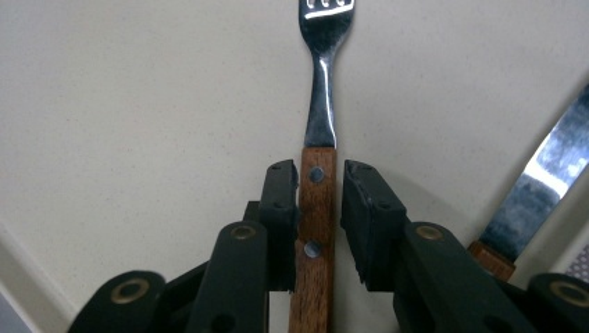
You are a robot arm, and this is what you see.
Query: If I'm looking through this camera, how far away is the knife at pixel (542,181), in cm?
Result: Roughly 10.1 centimeters from the viewpoint.
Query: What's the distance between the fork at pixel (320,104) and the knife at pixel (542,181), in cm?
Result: Approximately 8.2 centimeters.
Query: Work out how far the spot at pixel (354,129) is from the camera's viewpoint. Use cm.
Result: I'd estimate 12.1 centimeters.
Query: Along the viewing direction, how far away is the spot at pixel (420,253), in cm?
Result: Its depth is about 6.3 centimeters.
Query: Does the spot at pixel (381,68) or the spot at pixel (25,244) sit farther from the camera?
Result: It's the spot at pixel (25,244).
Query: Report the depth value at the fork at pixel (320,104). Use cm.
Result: Its depth is about 12.3 centimeters.
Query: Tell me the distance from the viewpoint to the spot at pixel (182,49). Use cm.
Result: Close to 14.4 centimeters.
